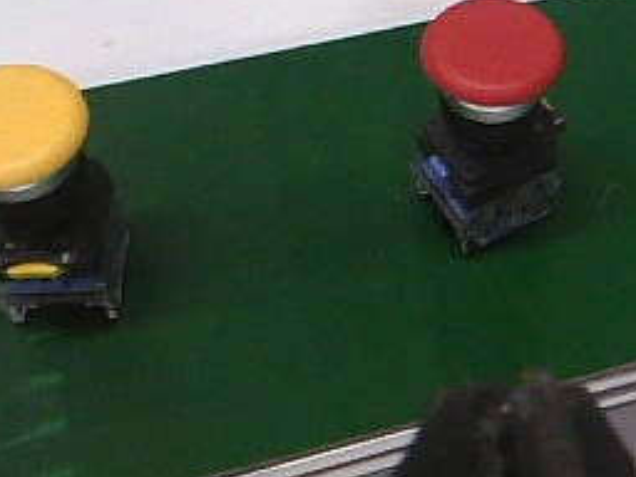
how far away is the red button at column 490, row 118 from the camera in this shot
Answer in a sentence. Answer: The estimated depth of the red button at column 490, row 118 from the camera is 12.7 inches.
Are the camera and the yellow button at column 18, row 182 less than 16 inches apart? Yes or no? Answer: Yes
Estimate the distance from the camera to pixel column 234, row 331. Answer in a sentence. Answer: In camera coordinates, pixel column 234, row 331 has a depth of 14.2 inches.
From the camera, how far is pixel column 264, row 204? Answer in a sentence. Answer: Seen from the camera, pixel column 264, row 204 lies at a depth of 15.2 inches.
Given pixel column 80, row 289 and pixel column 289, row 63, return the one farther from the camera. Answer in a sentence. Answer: Between pixel column 80, row 289 and pixel column 289, row 63, the greater distance from the camera belongs to pixel column 289, row 63.
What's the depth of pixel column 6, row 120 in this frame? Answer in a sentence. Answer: The picture puts pixel column 6, row 120 at a depth of 12.4 inches.
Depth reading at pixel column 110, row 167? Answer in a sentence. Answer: In this image, the depth of pixel column 110, row 167 is roughly 15.7 inches.
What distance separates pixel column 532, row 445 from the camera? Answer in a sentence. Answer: The distance from the camera to pixel column 532, row 445 is 4.1 inches.
